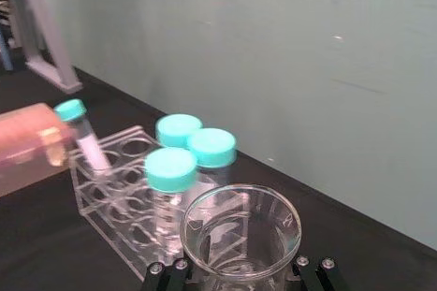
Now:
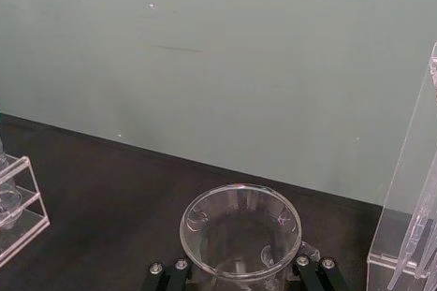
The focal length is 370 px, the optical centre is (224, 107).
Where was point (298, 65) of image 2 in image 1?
out of view
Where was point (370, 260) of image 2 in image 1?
out of view
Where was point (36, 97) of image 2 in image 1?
[201, 106]
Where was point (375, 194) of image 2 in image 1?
out of view
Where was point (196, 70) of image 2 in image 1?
[374, 111]
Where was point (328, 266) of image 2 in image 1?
on the gripper
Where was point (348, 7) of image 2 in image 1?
out of view
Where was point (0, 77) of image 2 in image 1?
[174, 82]
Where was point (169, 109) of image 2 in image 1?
[332, 144]
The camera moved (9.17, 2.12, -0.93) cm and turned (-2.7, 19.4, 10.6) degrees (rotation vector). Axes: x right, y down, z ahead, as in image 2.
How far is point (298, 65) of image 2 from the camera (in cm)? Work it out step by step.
In image 1: out of view, so can't triangulate
Depth ~ 71.4 cm
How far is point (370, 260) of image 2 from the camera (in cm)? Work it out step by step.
In image 1: out of view, so can't triangulate
Depth ~ 29.6 cm
